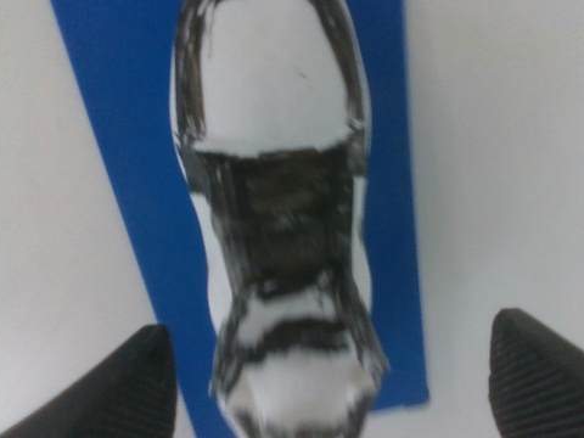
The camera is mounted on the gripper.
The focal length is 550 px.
- Which direction, left or right, aligns the end effector with the shoe at column 280, row 219?
- Left
- how far forward must the claw go to be level with the shoe at column 280, row 219
Give it in meters. Roughly is fine.
- 0.02 m
